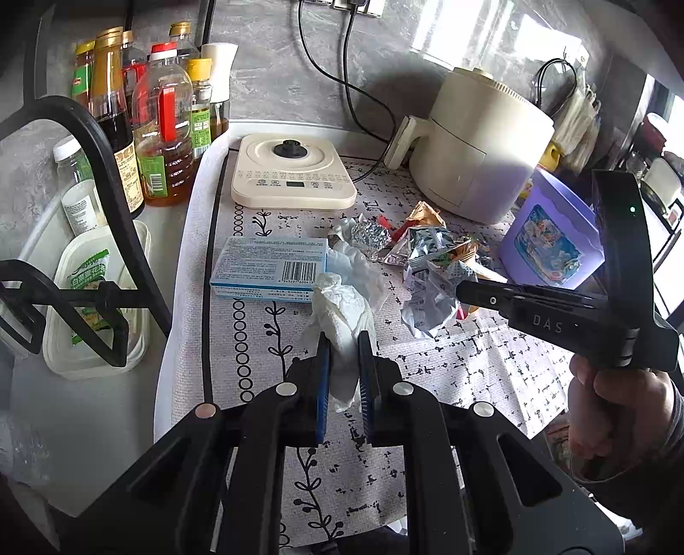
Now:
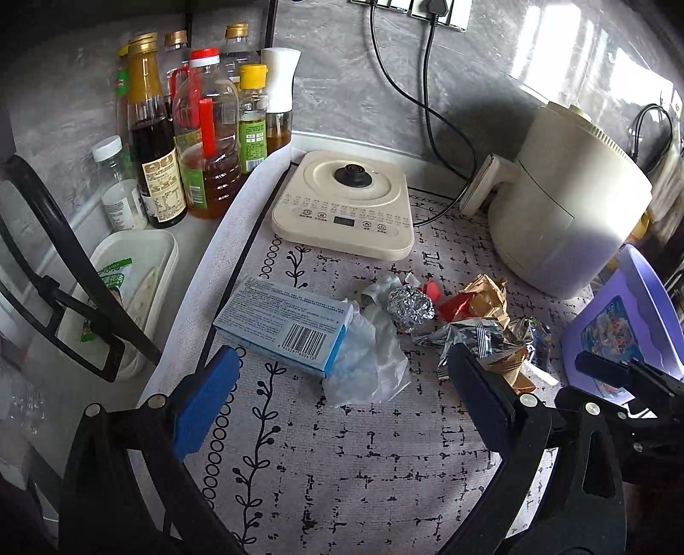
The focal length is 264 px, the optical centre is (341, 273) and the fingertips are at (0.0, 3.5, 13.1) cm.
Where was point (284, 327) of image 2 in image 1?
[278, 266]
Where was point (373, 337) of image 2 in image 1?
[349, 264]
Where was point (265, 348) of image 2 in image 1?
[267, 287]
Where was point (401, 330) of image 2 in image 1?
[367, 257]
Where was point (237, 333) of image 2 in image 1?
[237, 282]
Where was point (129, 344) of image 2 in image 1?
[134, 322]
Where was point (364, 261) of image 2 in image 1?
[319, 214]
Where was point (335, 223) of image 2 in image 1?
[288, 187]
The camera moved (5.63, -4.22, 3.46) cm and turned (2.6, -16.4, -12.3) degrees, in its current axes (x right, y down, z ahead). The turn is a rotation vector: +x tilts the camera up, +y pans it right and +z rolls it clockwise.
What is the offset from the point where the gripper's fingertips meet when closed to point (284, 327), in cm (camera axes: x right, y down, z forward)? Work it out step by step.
Match in image 1: (278, 266)
Lens distortion: small
Corrected for the turn = (278, 266) rotated by (-2.6, 16.4, 12.3) degrees = (356, 273)
Disparity in x = 356 - 284 = 72 px
Pixels from centre = 356 - 341 = 15 px
Depth = (focal length * move right - pixels from centre * move ahead) / disparity = (264 * 5.63 - 15 * 3.46) / 72 = (1486.32 - 51.9) / 72 = 1434.42 / 72 = 19.9 cm
Right of the camera ~ -4.5 cm
Down from the camera ~ 4.2 cm
From the fingertips = (right, down, depth) - fingertips = (-4.5, 4.2, 19.9) - (0.0, 3.5, 13.1) = (-4.5, 0.7, 6.8) cm
Between the fingers? no
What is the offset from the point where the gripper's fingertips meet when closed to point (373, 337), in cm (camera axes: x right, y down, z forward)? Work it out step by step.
Match in image 1: (349, 264)
Lens distortion: small
Corrected for the turn = (349, 264) rotated by (-2.6, 16.4, 12.3) degrees = (427, 286)
Disparity in x = 427 - 373 = 54 px
Pixels from centre = 427 - 341 = 86 px
Depth = (focal length * move right - pixels from centre * move ahead) / disparity = (264 * 5.63 - 86 * 3.46) / 54 = (1486.32 - 297.56) / 54 = 1188.76 / 54 = 22.0 cm
Right of the camera ~ 2.7 cm
Down from the camera ~ 5.5 cm
From the fingertips = (right, down, depth) - fingertips = (2.7, 5.5, 22.0) - (0.0, 3.5, 13.1) = (2.7, 2.0, 8.9) cm
Between the fingers? no
